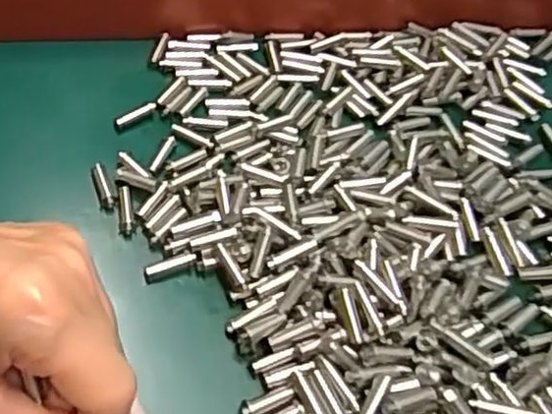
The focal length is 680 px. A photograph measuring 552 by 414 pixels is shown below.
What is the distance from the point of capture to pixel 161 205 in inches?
11.21

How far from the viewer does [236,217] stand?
27.8 cm

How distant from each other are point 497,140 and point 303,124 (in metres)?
0.093

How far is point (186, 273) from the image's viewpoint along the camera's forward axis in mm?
277

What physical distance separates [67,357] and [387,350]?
0.123 meters

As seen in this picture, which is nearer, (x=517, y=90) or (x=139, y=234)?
(x=139, y=234)

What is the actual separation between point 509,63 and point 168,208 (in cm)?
20.4

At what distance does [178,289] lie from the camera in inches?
10.84

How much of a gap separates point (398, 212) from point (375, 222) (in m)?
0.012

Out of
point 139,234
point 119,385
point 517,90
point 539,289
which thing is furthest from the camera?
point 517,90

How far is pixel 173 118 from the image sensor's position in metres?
0.310

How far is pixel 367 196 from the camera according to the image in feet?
0.992

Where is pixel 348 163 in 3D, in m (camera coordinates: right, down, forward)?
(0.030, -0.020, 0.310)

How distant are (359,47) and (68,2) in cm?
15.3

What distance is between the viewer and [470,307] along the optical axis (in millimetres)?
294

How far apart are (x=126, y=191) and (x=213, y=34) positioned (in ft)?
0.346

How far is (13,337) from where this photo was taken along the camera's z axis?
7.24 inches

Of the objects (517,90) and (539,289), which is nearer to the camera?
(539,289)

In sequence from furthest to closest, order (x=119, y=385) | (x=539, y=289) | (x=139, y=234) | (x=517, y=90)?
(x=517, y=90) > (x=539, y=289) > (x=139, y=234) > (x=119, y=385)

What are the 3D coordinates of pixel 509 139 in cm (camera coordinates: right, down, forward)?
(10.7, -3.4, 35.0)

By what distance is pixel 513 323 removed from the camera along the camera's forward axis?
295 mm

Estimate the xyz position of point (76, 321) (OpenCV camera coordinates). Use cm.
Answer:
(-5.8, 3.3, 19.3)

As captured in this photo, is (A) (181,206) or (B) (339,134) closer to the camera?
(A) (181,206)
